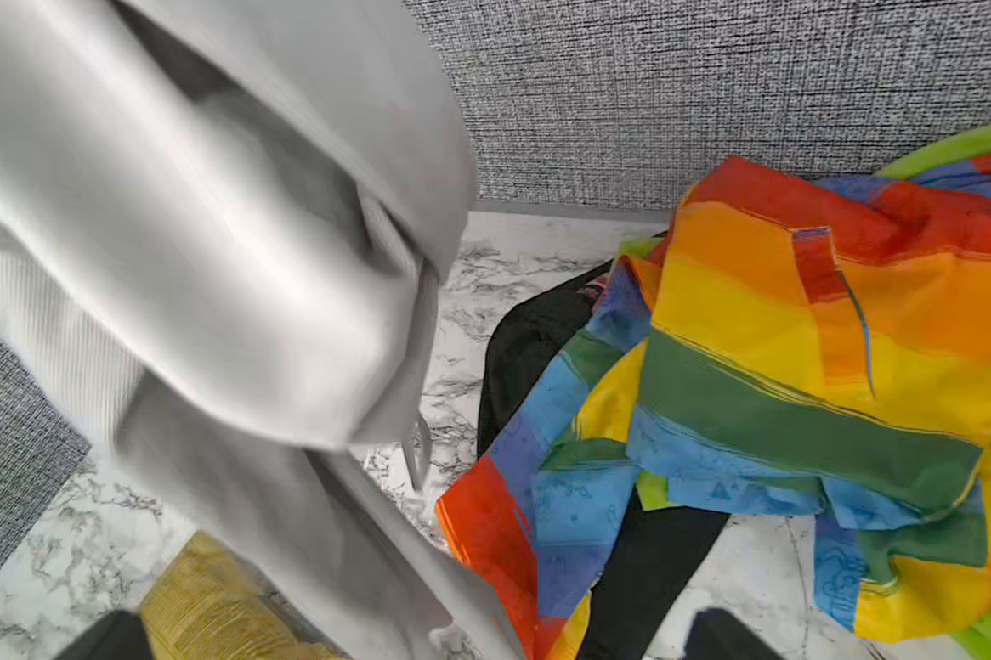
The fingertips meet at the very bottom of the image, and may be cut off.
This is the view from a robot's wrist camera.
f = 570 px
### Estimate how far the rainbow-striped cloth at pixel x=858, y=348 sits to the left or right of the gripper tips. Answer in mm.
Right by 281 mm.

### would 300 mm of forward travel leave the gripper short of the rainbow-striped cloth
(yes/no)
No.

